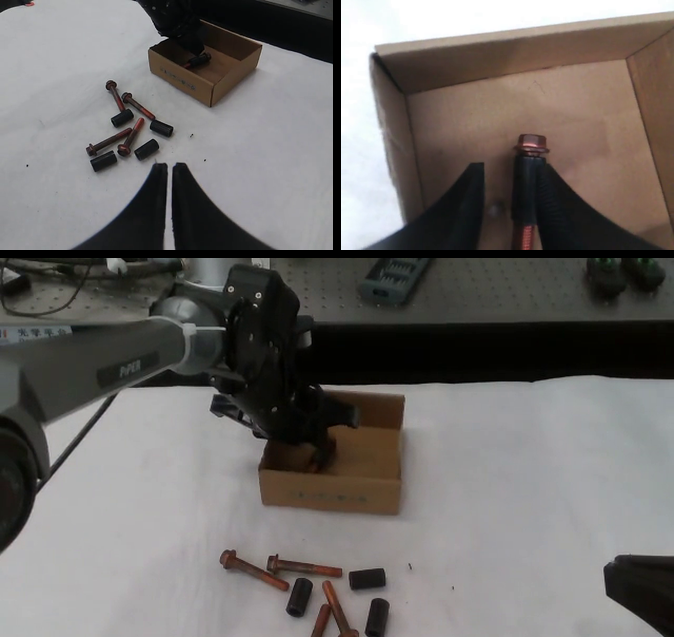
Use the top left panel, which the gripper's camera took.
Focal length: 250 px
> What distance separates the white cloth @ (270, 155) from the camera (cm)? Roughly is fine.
Roughly 37 cm.
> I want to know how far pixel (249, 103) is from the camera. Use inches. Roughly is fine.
Roughly 17 in.
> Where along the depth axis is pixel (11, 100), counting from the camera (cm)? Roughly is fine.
Roughly 46 cm.
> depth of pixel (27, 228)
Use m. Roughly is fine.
Roughly 0.30 m.
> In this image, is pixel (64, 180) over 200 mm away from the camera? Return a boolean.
True
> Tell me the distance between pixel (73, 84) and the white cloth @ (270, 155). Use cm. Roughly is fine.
Roughly 37 cm.
